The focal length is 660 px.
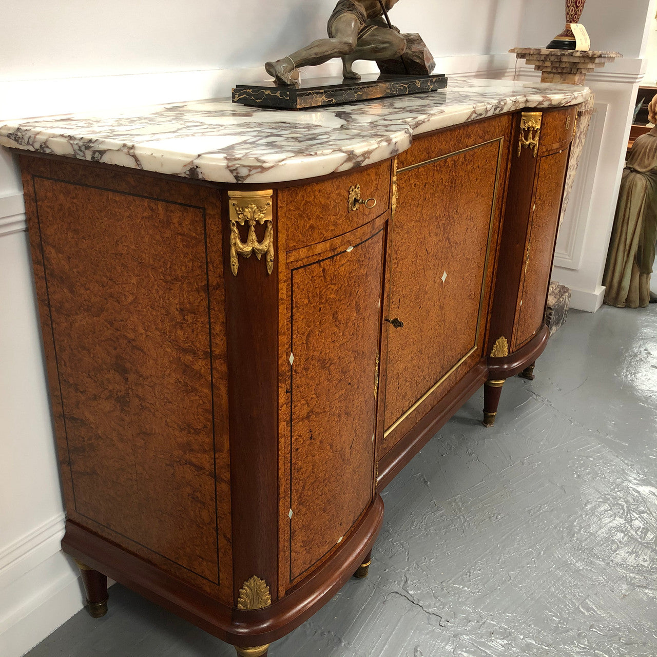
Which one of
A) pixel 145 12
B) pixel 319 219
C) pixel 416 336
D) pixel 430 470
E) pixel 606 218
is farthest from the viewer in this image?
pixel 606 218

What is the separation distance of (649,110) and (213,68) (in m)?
3.26

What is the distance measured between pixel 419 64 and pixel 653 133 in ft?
7.83

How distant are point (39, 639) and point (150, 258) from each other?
114 cm

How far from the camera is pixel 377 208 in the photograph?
1430 millimetres

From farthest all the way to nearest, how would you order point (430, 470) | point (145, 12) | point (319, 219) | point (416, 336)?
1. point (430, 470)
2. point (416, 336)
3. point (145, 12)
4. point (319, 219)

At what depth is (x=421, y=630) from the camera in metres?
1.80

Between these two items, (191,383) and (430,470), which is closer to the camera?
(191,383)

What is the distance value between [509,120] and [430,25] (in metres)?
0.97

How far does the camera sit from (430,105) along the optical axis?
1.84 m

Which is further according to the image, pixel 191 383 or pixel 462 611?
pixel 462 611

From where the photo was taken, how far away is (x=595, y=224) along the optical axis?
388 centimetres

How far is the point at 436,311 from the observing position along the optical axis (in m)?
2.12

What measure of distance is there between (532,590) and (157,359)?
4.32 feet

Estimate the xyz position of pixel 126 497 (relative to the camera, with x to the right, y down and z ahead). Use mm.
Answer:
(-478, 398, 1562)

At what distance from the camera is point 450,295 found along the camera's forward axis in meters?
2.21

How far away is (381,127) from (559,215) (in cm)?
159

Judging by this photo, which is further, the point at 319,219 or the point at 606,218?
the point at 606,218

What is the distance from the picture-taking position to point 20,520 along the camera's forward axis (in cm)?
166

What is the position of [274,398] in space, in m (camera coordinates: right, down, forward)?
(-0.10, 0.13, 1.27)

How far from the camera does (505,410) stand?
2.92 m

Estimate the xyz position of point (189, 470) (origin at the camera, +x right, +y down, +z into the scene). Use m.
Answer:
(-0.30, 0.30, 1.41)

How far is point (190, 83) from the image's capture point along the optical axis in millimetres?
1866
